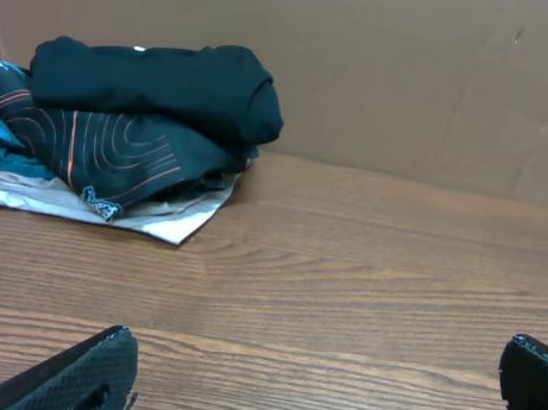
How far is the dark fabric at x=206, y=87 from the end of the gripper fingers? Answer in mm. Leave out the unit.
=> 342
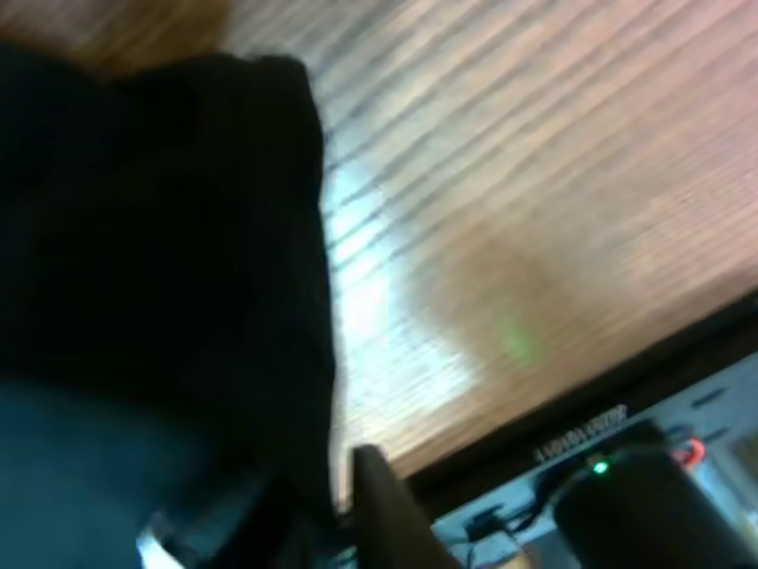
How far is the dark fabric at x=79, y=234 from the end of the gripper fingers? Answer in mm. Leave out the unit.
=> 95
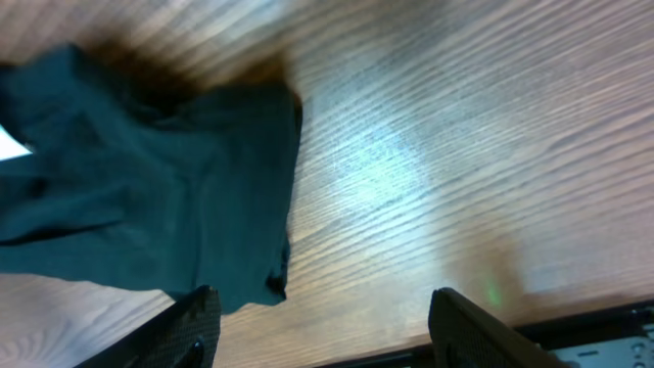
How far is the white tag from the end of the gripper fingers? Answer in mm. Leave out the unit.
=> 168
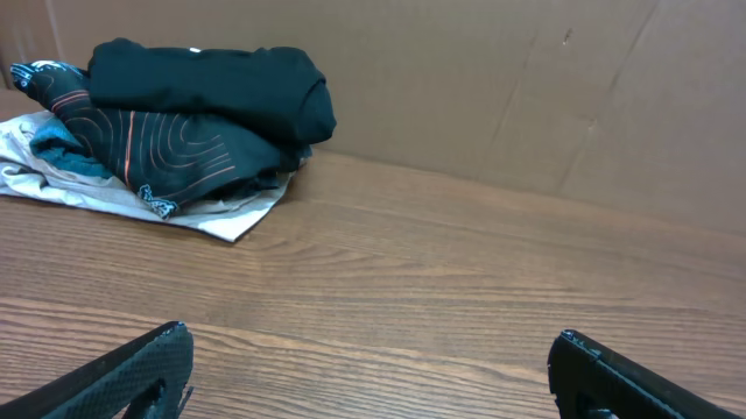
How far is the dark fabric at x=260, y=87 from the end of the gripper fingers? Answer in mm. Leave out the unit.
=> 342
